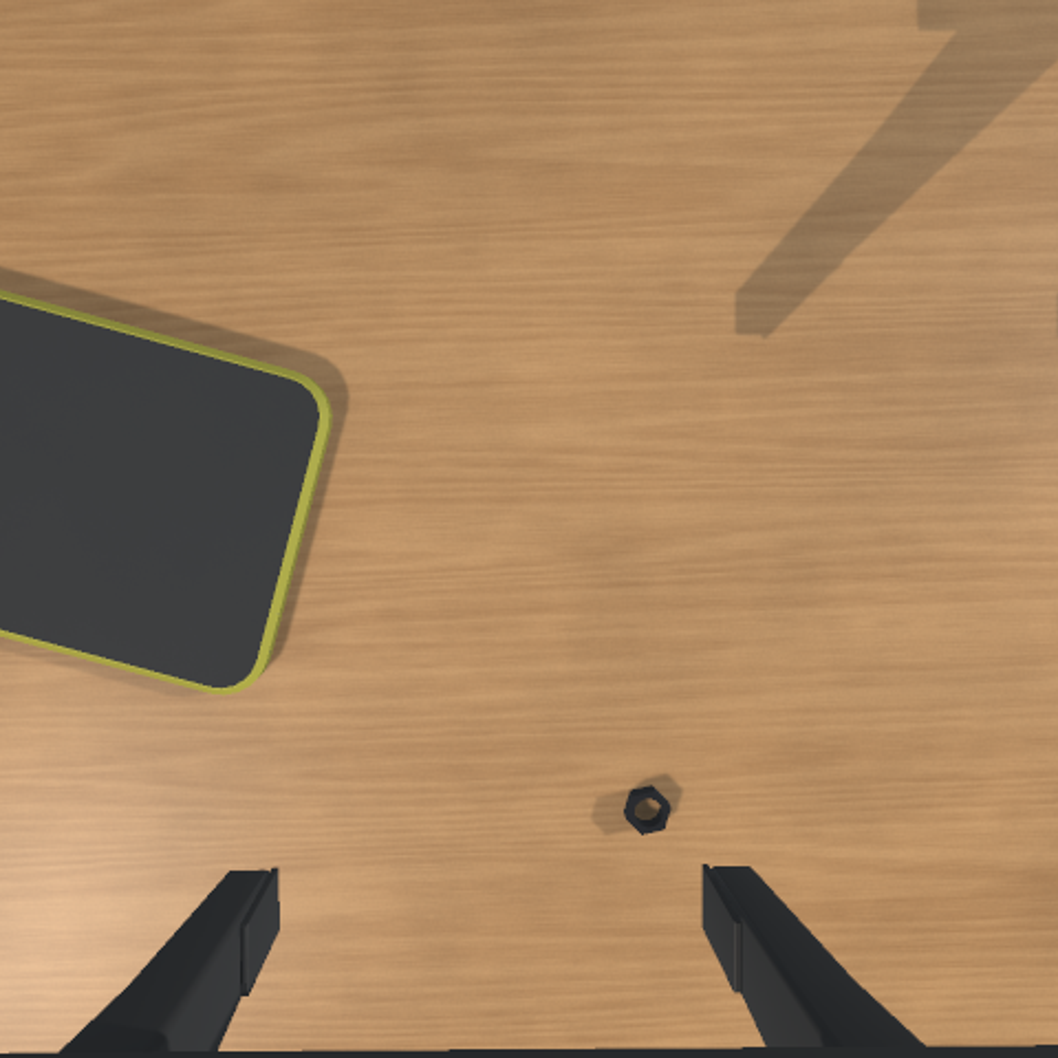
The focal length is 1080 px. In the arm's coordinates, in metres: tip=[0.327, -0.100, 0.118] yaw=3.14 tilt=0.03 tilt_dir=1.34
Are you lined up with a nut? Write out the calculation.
Nut: at (651, 823)
Where the gripper would land: (491, 689)
Error right in the image ≈ 0.038 m
Error up in the image ≈ -0.033 m
Image right, in the arm's axes = (cos(yaw), sin(yaw)) = (cos(3.14), sin(3.14)) = (-1.000, 0.002)
Image up, in the arm's axes = (-sin(yaw), cos(yaw)) = (-0.002, -1.000)
Move = error right × image right + error up × image up = 0.038 × (-1.000, 0.002) + (-0.033) × (-0.002, -1.000) = (-0.038, 0.033) m
Target = tip + move = (0.327, -0.100) + (-0.038, 0.033) = (0.289, -0.067) m
Length of the move = √((-0.038)² + 0.033²) = 0.050 m
Lined up (within 0.02 m)? 0.050 ≥ 0.02, so no
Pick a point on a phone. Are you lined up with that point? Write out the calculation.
Phone: at (38, 468)
Where the gripper would land: (491, 689)
Error right in the image ≈ -0.104 m
Error up in the image ≈ 0.054 m
Image right, in the arm's axes = (cos(yaw), sin(yaw)) = (cos(3.14), sin(3.14)) = (-1.000, 0.002)
Image up, in the arm's axes = (-sin(yaw), cos(yaw)) = (-0.002, -1.000)
Move = error right × image right + error up × image up = -0.104 × (-1.000, 0.002) + 0.054 × (-0.002, -1.000) = (0.104, -0.054) m
Target = tip + move = (0.327, -0.100) + (0.104, -0.054) = (0.431, -0.154) m
Length of the move = √(0.104² + (-0.054)²) = 0.117 m
Lined up (within 0.02 m)? 0.117 ≥ 0.02, so no
